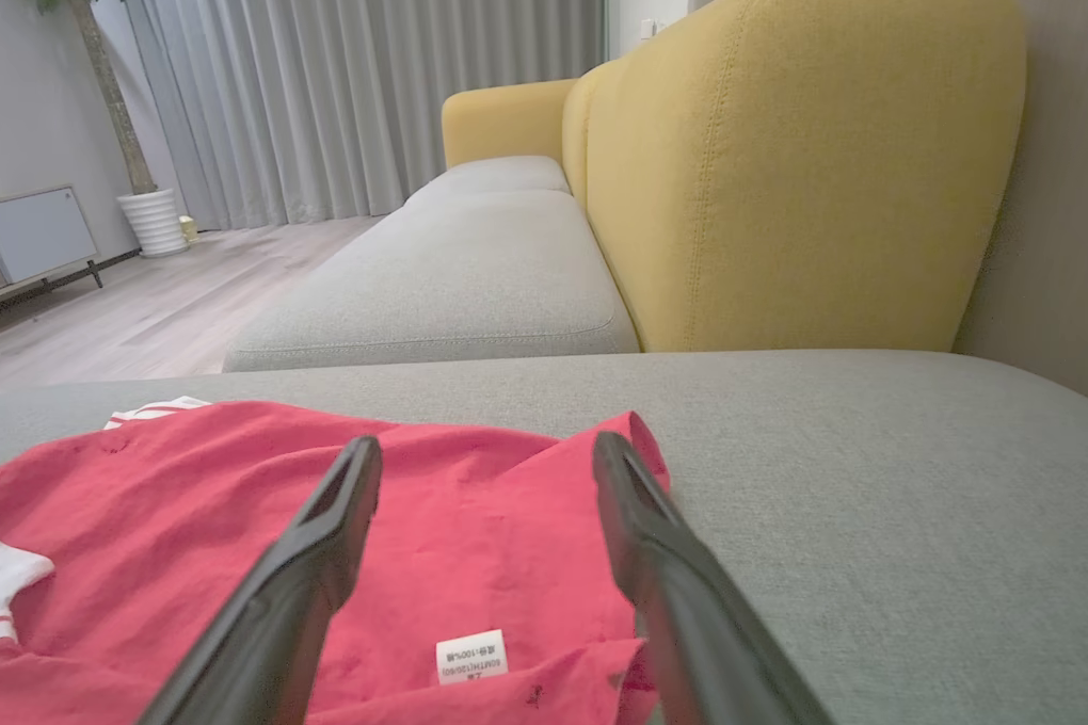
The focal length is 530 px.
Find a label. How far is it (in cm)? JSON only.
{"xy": [472, 656], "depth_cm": 19.7}
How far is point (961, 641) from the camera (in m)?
0.20
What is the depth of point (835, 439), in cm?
31.9
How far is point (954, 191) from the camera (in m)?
0.47
